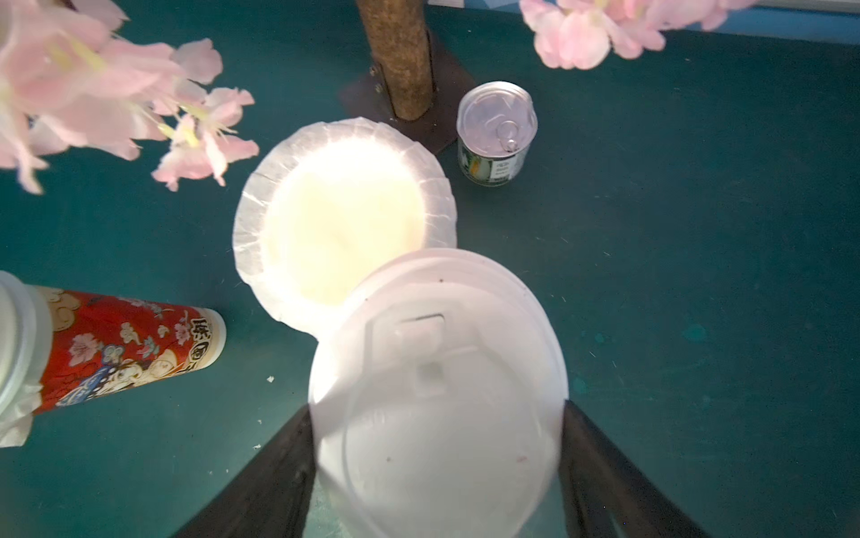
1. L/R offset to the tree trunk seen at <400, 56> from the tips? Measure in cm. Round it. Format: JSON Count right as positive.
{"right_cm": -3}
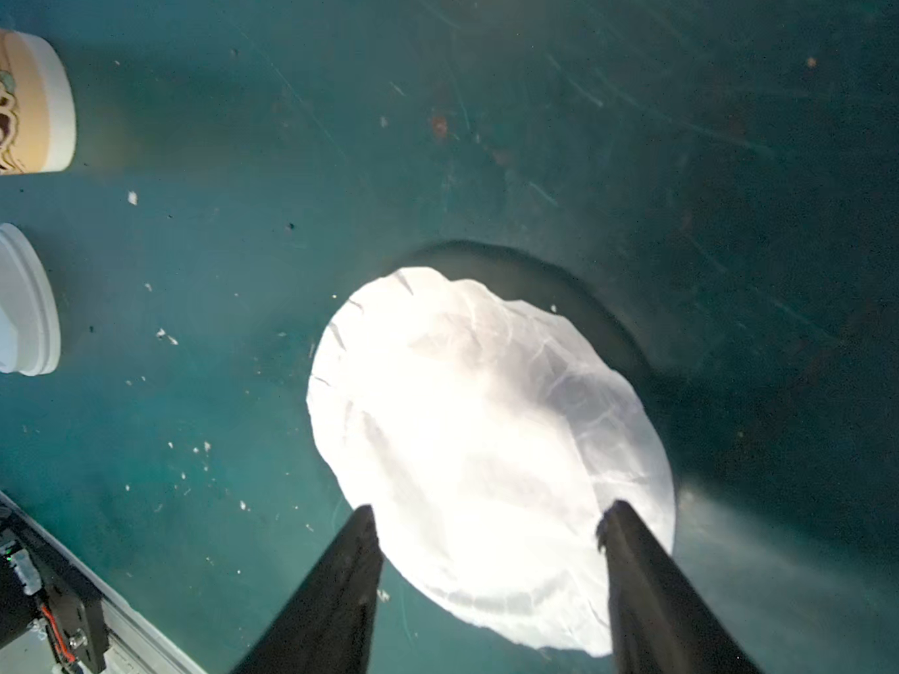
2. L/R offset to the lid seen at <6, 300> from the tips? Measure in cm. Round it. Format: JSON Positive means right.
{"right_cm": -27}
